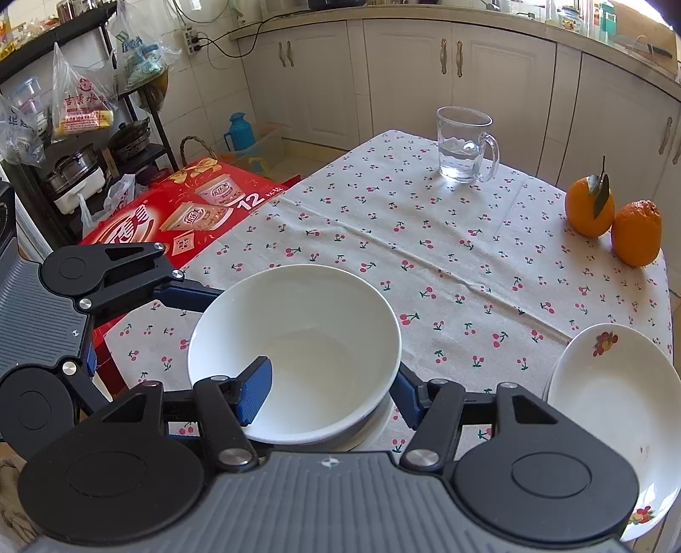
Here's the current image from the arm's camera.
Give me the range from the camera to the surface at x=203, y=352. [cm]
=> around 15.0 centimetres
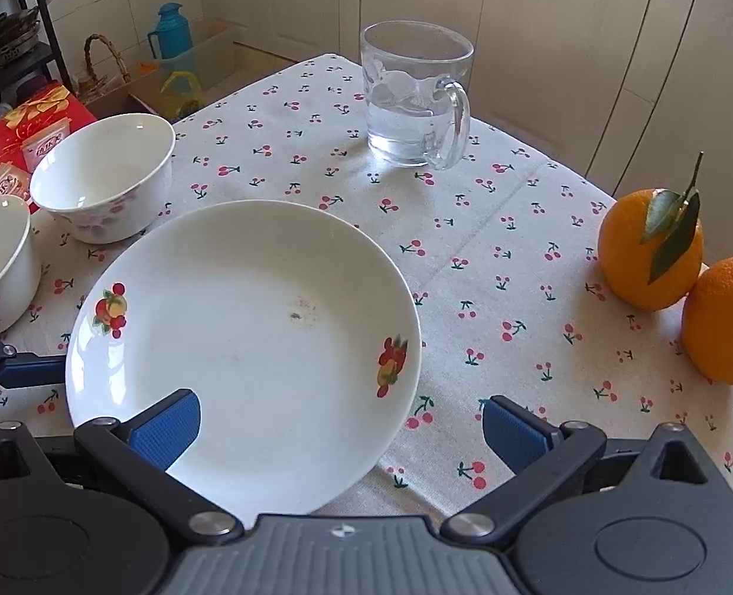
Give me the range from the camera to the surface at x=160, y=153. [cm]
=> around 27.1 centimetres
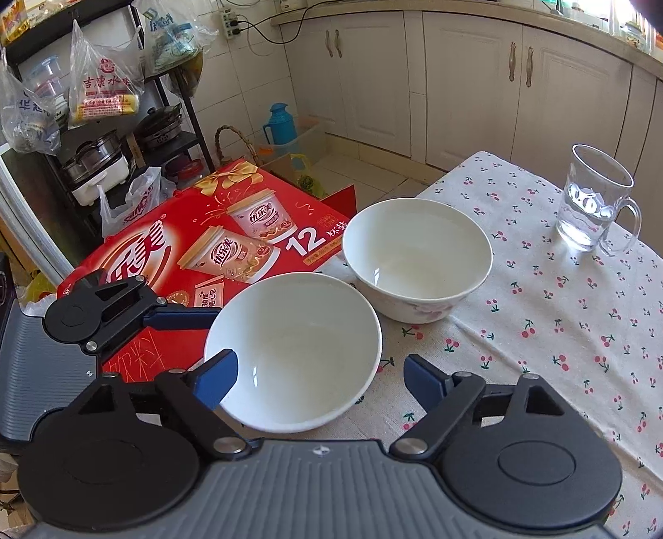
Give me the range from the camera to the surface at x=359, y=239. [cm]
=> around 23.9 centimetres
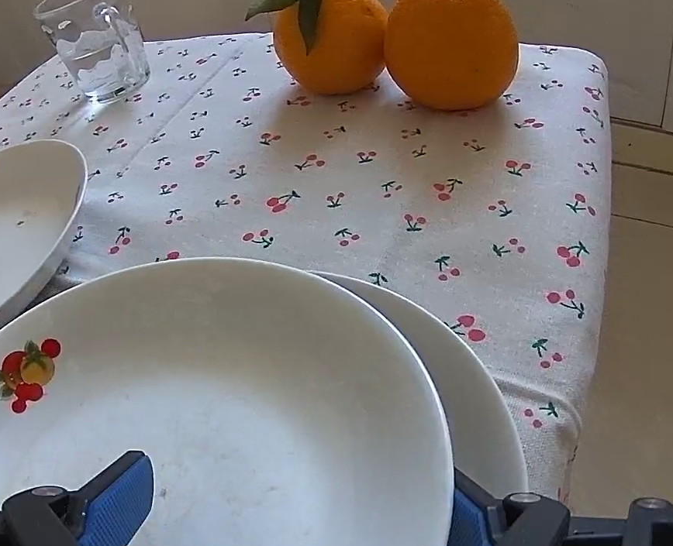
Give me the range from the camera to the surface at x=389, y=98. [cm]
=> around 36.5 centimetres
